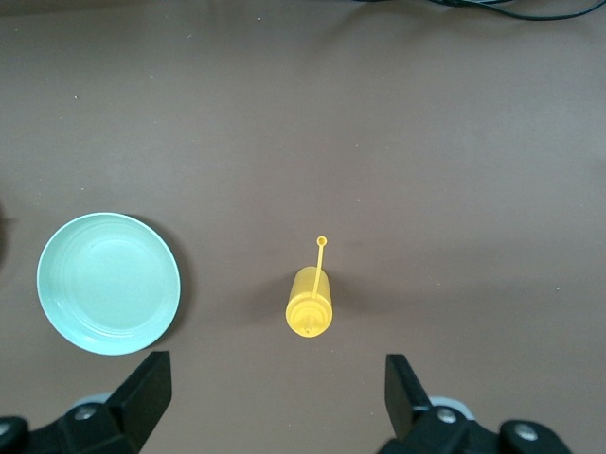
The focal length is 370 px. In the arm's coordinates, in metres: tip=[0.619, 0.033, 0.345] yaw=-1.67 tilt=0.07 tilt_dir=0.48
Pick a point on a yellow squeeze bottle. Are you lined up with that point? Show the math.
Yellow squeeze bottle: at (310, 303)
Where the gripper would land: (304, 257)
Gap right in the image ≈ 0.010 m
Gap up in the image ≈ -0.027 m
Image right, in the arm's axes = (cos(yaw), sin(yaw)) = (cos(-1.67), sin(-1.67)) = (-0.099, -0.995)
Image up, in the arm's axes = (-sin(yaw), cos(yaw)) = (0.995, -0.099)
Move = gap right · image right + gap up · image up = 0.010 · (-0.099, -0.995) + (-0.027) · (0.995, -0.099) = (-0.028, -0.007) m
New position = tip + move = (0.619, 0.033) + (-0.028, -0.007) = (0.591, 0.026) m
Length of the move = √((-0.028)² + (-0.007)²) = 0.029 m
Lined up (within 0.02 m)? 0.029 ≥ 0.02, so no
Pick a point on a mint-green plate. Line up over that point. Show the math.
Mint-green plate: at (108, 273)
Where the gripper would land: (304, 257)
Gap right in the image ≈ -0.277 m
Gap up in the image ≈ -0.022 m
Image right, in the arm's axes = (cos(yaw), sin(yaw)) = (cos(-1.67), sin(-1.67)) = (-0.099, -0.995)
Image up, in the arm's axes = (-sin(yaw), cos(yaw)) = (0.995, -0.099)
Move = gap right · image right + gap up · image up = -0.277 · (-0.099, -0.995) + (-0.022) · (0.995, -0.099) = (0.006, 0.278) m
New position = tip + move = (0.619, 0.033) + (0.006, 0.278) = (0.625, 0.311) m
Length of the move = √(0.006² + 0.278²) = 0.278 m
Lined up to begin with (within 0.02 m)? 0.278 ≥ 0.02, so no
